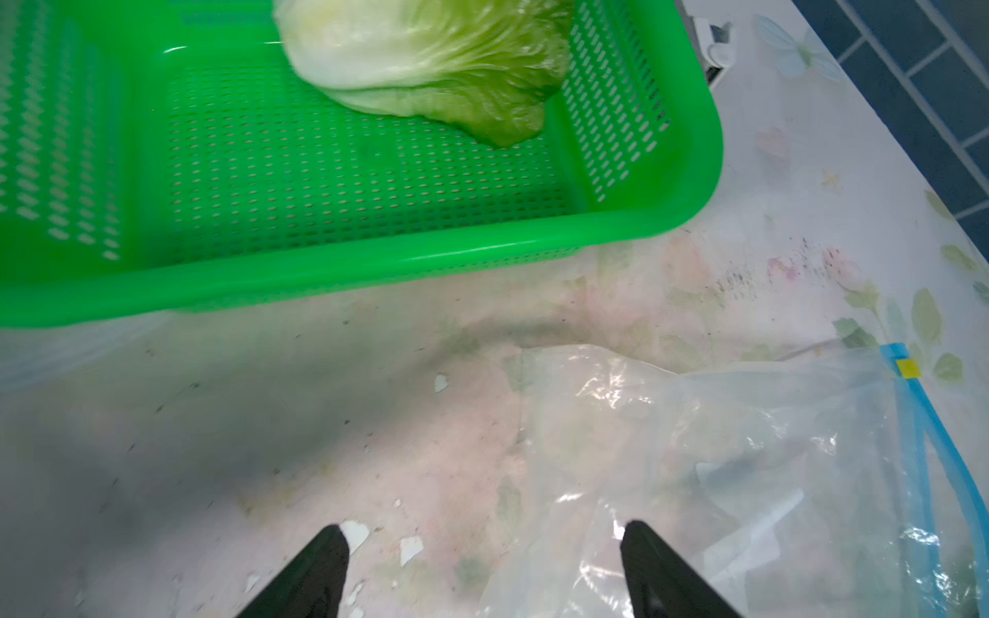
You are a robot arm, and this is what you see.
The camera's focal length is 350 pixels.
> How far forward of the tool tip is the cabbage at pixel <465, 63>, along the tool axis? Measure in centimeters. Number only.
18.6
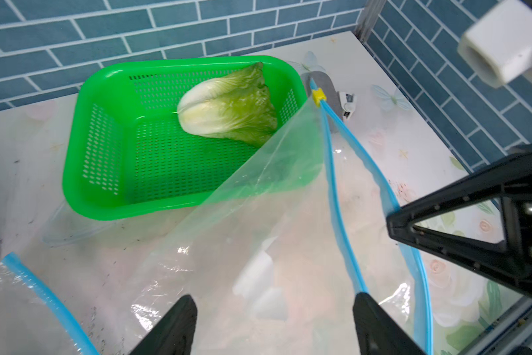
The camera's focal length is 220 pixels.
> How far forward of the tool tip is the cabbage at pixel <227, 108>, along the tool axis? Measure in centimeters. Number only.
32.5
